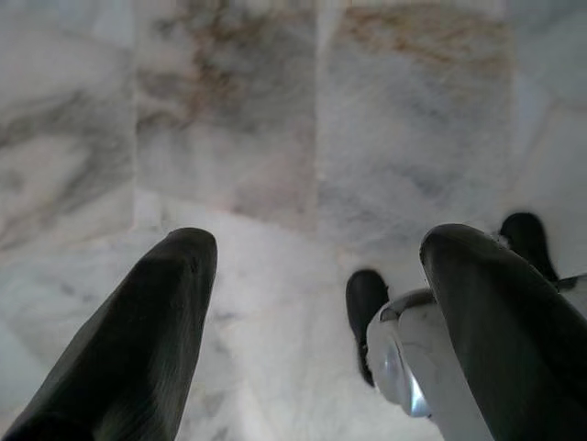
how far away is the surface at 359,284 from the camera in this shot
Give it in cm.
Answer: 62 cm
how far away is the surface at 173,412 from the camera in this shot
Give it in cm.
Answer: 7 cm
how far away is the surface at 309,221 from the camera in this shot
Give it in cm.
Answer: 63 cm
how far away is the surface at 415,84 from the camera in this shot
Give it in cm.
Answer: 61 cm
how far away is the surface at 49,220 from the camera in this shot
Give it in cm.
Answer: 66 cm
